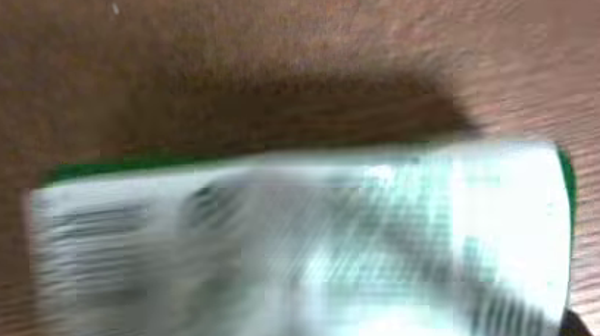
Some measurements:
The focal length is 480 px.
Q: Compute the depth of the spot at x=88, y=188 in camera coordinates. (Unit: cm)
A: 7.2 cm
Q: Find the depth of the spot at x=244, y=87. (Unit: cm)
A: 9.7 cm
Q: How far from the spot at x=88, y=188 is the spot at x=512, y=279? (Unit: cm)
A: 6.9 cm
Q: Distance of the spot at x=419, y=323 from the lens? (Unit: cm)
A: 8.2 cm
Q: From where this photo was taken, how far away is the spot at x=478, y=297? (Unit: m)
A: 0.079 m
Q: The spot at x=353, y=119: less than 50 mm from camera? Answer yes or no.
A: no
